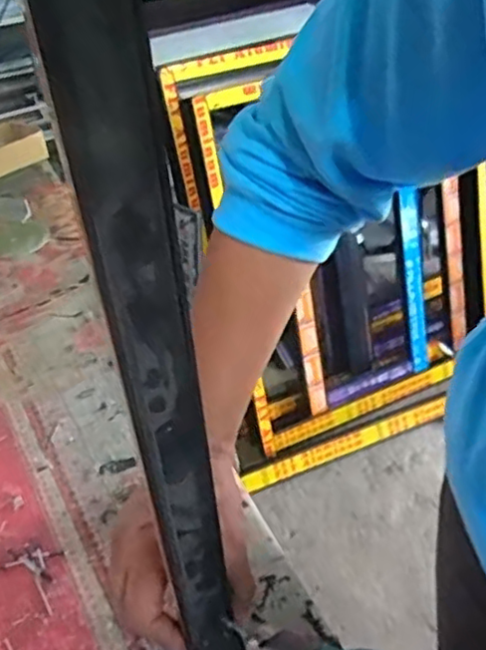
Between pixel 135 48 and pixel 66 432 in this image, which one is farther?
pixel 66 432

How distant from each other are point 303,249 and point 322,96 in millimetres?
114

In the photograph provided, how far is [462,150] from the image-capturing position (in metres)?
0.360

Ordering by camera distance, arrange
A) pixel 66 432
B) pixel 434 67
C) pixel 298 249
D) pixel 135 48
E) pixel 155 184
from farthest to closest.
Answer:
pixel 66 432 > pixel 298 249 > pixel 434 67 > pixel 155 184 > pixel 135 48

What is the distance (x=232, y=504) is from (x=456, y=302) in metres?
1.380

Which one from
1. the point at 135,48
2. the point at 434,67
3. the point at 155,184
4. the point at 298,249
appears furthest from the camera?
the point at 298,249

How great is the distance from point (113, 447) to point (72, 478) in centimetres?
4.8

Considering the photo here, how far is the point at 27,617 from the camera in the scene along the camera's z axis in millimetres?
493

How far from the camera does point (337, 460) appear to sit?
1.514 metres

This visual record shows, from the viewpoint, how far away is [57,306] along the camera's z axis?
782mm

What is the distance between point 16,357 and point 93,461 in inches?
7.38

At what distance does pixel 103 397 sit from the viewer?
2.178 feet

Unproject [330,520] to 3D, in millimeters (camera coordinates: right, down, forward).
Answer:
(186, 421, 1419)

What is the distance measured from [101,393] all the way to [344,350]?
1106mm

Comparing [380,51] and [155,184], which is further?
[380,51]

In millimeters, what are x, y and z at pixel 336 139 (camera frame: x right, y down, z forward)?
(51, -103, 361)

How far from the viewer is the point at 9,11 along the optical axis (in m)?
1.239

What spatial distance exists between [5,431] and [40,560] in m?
0.156

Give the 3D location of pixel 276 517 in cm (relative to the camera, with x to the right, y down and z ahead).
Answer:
(7.1, 42.1, 143.7)

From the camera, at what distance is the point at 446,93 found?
1.063 ft

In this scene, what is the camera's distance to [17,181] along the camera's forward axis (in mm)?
1037

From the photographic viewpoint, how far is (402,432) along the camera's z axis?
157.2cm
